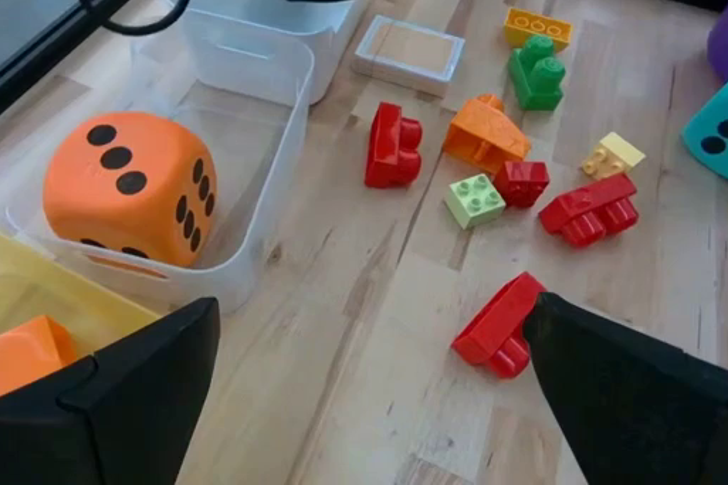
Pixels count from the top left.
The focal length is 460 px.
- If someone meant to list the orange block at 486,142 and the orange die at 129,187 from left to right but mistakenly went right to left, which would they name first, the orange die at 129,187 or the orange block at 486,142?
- the orange block
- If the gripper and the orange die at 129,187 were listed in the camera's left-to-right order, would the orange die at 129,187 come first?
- yes
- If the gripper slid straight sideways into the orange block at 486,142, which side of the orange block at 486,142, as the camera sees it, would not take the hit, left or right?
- right
